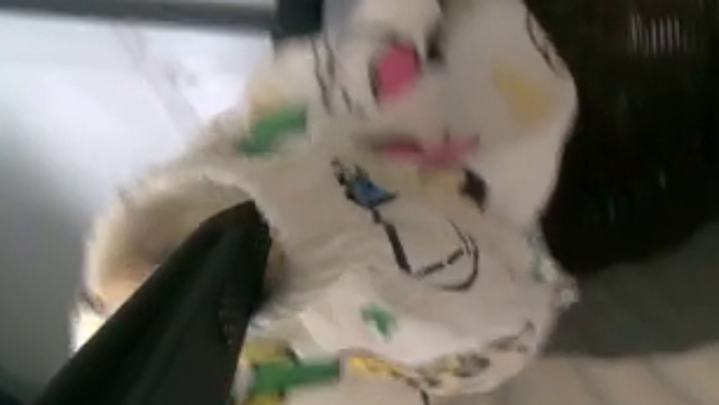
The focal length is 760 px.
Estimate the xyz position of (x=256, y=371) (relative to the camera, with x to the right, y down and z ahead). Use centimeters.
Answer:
(-2.3, 3.8, 17.6)

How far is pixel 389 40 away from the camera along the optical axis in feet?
0.60

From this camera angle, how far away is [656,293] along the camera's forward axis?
42.7 cm

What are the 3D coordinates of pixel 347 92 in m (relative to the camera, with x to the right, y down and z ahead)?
(-0.002, -0.026, 0.182)

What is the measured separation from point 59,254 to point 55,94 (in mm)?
121

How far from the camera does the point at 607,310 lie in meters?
0.41

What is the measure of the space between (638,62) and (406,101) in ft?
1.75

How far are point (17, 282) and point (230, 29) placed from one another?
25.3 centimetres

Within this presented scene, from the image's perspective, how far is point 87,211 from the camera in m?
0.63

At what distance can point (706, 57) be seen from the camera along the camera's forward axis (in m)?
0.65

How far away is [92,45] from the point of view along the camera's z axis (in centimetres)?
61.1

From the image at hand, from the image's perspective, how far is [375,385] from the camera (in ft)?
0.60

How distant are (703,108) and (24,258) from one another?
1.874 feet

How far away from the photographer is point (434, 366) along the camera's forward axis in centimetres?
18.2

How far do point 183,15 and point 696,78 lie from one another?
0.43 meters

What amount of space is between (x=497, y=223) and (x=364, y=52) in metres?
0.05

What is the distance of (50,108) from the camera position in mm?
612

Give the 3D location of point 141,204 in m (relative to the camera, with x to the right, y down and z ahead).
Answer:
(-0.041, 0.001, 0.157)
